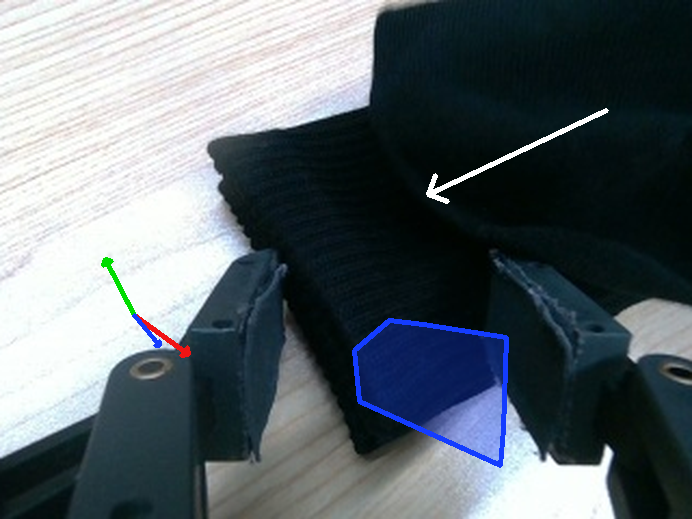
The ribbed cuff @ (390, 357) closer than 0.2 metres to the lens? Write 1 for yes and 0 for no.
1

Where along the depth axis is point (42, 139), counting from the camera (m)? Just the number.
0.120

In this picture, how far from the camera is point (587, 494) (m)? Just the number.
0.104

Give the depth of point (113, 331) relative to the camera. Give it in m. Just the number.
0.104

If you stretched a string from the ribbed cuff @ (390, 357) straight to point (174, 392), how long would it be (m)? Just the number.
0.042

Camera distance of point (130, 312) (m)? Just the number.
0.107

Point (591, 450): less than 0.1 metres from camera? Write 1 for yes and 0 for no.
1

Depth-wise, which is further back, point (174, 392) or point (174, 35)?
point (174, 35)

